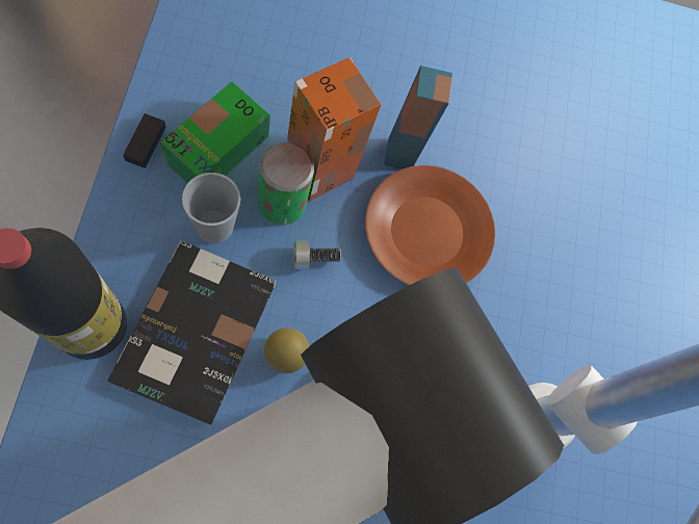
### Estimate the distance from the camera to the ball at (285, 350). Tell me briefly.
About 31.3 inches.

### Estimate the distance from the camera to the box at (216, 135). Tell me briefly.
About 33.8 inches.

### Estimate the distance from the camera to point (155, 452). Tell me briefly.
About 31.2 inches.

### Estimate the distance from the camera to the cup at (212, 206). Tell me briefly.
About 34.5 inches.

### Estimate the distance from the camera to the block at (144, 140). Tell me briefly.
About 34.9 inches.

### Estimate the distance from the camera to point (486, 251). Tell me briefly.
About 35.9 inches.

